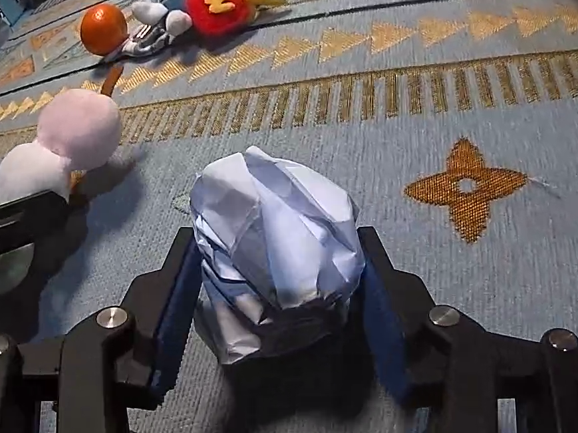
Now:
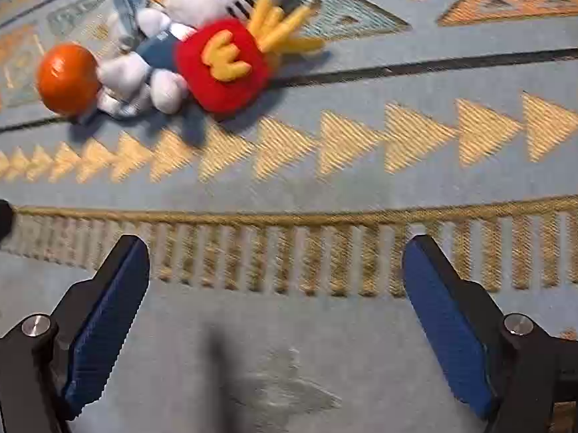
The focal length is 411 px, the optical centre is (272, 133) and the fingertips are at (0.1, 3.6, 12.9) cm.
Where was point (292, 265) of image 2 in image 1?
[244, 116]
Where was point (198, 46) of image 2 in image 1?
out of view
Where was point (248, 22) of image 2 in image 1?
out of view
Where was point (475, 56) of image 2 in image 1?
[388, 2]
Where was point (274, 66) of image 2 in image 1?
[251, 15]
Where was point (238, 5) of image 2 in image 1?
out of view
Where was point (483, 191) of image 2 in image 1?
[386, 64]
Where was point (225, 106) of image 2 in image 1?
[214, 29]
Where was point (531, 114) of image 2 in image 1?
[425, 25]
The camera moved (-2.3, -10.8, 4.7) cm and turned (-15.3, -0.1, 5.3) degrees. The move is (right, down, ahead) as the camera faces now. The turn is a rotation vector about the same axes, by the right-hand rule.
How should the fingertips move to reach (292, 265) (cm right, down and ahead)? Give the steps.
Same point in image 1: (244, 116)
Lens distortion: small
With the camera's turn undone = (244, 116) rotated by (15.3, 0.1, -5.3) degrees = (237, 5)
Shift in y = 5 - 265 = -260 px
Pixels from centre = 5 - 133 = -128 px
Depth = (focal length * move down - pixels from centre * move ahead) / shift = (411 * (-10.8) - (-128) * 4.7) / (-260) = (-4438.8 - (-601.6)) / (-260) = -3837.2 / (-260) = 14.8 cm
Right of the camera: about 0.8 cm
Down from the camera: about 4.9 cm
Offset = (right, down, depth) - fingertips = (0.8, 4.9, 14.8) - (0.1, 3.6, 12.9) = (0.7, 1.3, 1.9) cm
Between the fingers? maybe
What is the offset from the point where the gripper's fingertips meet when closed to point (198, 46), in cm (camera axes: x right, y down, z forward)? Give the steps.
Same point in image 1: out of view, so can't triangulate
Depth by eye: about 16.5 cm
Right of the camera = (x - centre x) * depth / focal length = (198 - 272) * 16.5 / 411 = -3.0 cm
Down from the camera = (y - centre y) * depth / focal length = (46 - 133) * 16.5 / 411 = -3.5 cm
Offset = (right, down, depth) - fingertips = (-3.0, -3.5, 16.5) - (0.1, 3.6, 12.9) = (-3.1, -7.1, 3.6) cm
Between the fingers? no
